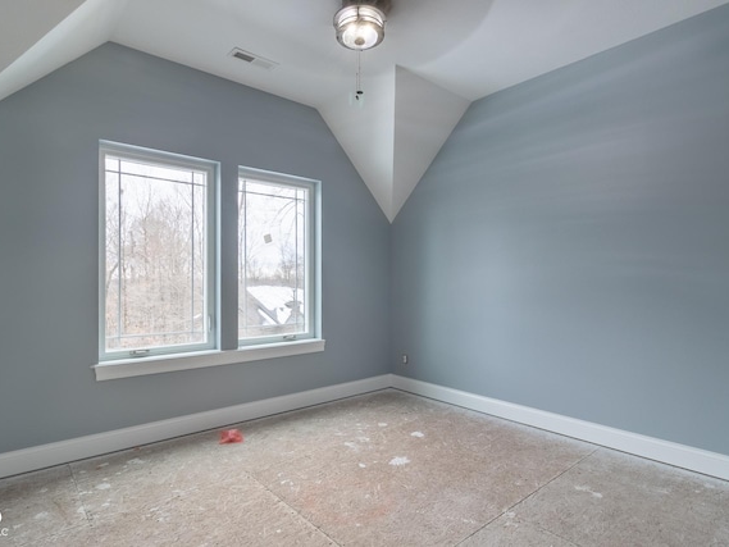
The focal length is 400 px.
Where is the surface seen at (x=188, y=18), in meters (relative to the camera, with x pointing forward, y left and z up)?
(2.54, 1.12, 1.62)

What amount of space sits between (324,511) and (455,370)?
212cm

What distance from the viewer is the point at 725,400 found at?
2.50 metres

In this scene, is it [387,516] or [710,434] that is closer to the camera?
[387,516]

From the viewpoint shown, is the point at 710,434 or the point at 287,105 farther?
the point at 287,105

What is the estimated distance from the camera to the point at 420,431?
320 cm

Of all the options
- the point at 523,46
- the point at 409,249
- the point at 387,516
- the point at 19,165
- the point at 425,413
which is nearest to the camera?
the point at 387,516

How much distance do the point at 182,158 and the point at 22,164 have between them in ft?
3.28

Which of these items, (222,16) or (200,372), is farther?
(200,372)

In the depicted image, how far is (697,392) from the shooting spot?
2.59 metres

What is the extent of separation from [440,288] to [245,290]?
6.10ft

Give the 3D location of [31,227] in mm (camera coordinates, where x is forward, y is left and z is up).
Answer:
(2464, 2075, 287)

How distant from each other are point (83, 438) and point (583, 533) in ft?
9.71

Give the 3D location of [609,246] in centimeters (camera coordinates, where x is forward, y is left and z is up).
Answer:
(296, -177, 19)

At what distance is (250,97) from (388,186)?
150 cm

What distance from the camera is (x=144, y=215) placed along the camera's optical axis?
2984mm

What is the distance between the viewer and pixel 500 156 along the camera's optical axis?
141 inches

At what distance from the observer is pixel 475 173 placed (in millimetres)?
3749

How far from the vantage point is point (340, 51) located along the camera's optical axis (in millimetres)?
2963

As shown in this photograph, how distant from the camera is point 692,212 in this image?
8.63 feet

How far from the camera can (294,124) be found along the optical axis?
147 inches

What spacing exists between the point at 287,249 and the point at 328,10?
200 cm

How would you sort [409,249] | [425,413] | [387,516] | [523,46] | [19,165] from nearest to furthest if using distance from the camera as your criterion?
[387,516] < [19,165] < [523,46] < [425,413] < [409,249]
